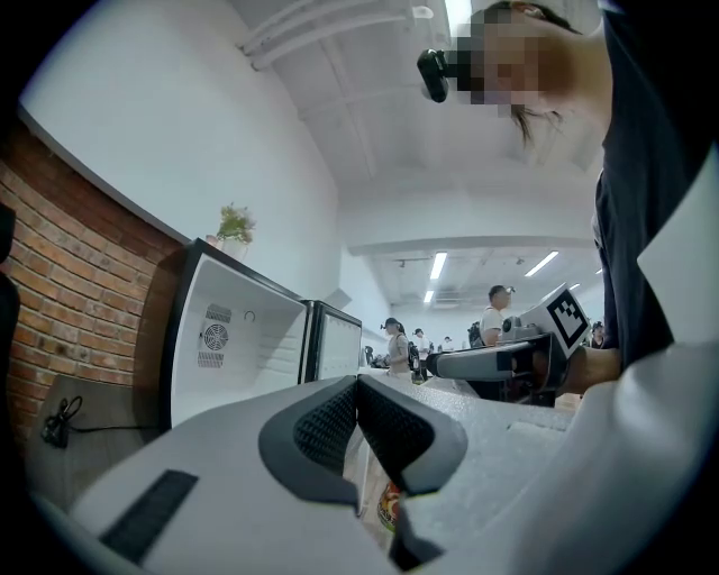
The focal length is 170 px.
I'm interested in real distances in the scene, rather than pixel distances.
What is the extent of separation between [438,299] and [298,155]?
4.892 m

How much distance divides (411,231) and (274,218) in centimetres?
130.8

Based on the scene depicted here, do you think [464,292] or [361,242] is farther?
[464,292]

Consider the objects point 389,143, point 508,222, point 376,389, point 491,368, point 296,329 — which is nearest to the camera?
point 376,389

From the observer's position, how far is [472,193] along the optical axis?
1.609m

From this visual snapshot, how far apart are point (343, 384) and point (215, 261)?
0.353 metres

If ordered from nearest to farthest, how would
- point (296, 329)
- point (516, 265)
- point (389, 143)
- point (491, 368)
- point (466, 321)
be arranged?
point (491, 368), point (296, 329), point (389, 143), point (516, 265), point (466, 321)

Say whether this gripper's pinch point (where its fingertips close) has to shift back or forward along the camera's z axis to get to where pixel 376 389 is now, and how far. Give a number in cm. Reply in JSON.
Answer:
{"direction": "back", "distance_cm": 2.6}

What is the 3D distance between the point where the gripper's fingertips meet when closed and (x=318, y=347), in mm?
489

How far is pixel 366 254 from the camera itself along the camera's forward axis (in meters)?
1.974

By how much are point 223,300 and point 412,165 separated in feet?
8.156

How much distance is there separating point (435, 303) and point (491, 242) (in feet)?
11.875

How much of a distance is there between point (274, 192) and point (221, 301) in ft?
3.203

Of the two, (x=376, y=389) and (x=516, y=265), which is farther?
(x=516, y=265)

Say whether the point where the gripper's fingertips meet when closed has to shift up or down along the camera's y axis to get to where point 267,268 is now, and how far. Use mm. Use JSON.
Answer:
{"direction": "up", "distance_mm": 192}

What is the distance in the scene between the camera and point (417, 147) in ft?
5.444

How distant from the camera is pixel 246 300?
0.483 meters

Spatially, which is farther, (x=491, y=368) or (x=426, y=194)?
(x=426, y=194)

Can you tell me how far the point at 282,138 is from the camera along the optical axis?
1.065 meters

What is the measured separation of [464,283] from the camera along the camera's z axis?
4449 mm

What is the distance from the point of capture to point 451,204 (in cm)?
164.8

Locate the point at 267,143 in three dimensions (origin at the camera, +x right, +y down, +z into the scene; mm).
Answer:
(-672, -1081, 930)

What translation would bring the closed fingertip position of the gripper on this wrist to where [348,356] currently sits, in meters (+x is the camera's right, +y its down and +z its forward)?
(-0.057, 0.264, 0.662)

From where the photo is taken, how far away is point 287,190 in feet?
3.910

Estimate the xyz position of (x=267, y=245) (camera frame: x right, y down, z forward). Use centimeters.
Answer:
(-61.6, -30.0, 105.0)

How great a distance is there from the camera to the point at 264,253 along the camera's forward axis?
1020 millimetres

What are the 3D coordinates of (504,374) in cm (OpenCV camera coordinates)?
(13.7, 8.0, 12.1)
